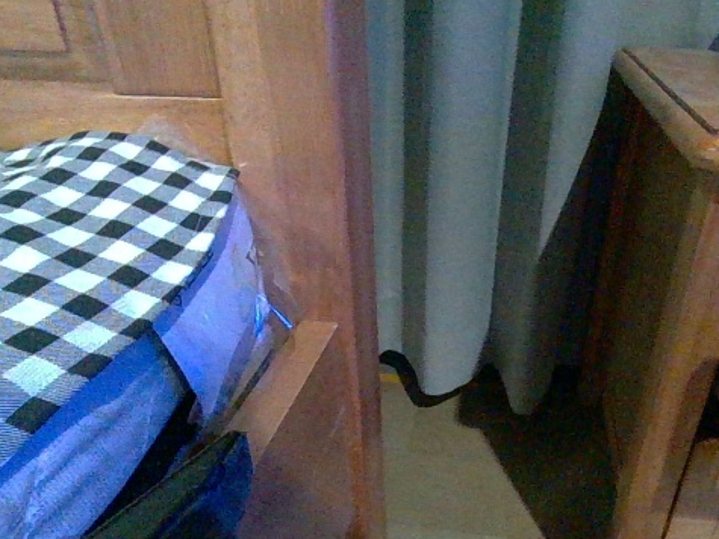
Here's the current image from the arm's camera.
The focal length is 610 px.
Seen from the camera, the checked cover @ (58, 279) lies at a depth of 20.6 centimeters.
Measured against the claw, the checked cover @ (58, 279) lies left.
